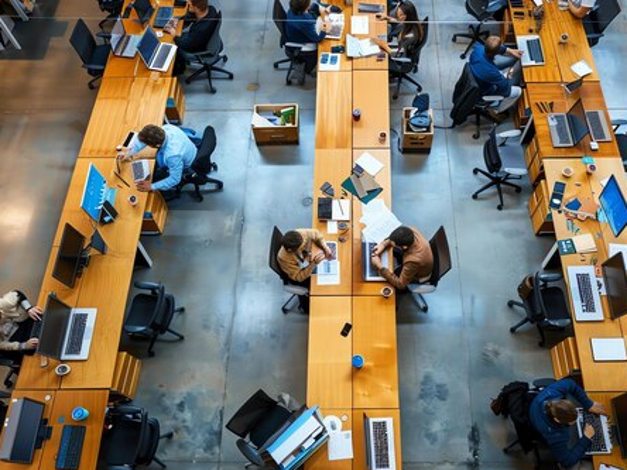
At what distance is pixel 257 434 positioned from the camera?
18.0ft

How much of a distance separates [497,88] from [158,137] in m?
4.58

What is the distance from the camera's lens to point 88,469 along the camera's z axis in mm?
5073

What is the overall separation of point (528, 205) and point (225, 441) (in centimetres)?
502

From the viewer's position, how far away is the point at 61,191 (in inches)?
310

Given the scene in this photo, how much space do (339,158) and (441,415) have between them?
3306 millimetres

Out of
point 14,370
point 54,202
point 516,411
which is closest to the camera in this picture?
point 516,411

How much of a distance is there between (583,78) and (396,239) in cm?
399

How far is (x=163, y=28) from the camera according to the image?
8.03 m

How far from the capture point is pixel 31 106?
28.6 ft

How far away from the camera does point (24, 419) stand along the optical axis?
5040 millimetres

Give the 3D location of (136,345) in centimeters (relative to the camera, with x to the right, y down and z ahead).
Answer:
(-217, 136, 659)

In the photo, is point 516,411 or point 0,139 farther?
point 0,139

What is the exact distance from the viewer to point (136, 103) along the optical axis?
723 cm

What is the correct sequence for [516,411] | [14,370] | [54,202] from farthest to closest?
[54,202] > [14,370] > [516,411]

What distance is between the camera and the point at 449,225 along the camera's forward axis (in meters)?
7.10

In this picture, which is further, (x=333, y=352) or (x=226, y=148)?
(x=226, y=148)

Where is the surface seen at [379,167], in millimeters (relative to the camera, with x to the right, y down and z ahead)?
(817, -836, 6382)

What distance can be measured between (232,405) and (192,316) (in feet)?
4.13

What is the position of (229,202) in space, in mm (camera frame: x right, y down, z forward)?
(-1187, -463, 7543)

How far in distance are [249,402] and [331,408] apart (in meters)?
0.79

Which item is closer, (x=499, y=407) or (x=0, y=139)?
(x=499, y=407)

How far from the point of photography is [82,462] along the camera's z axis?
5093 mm
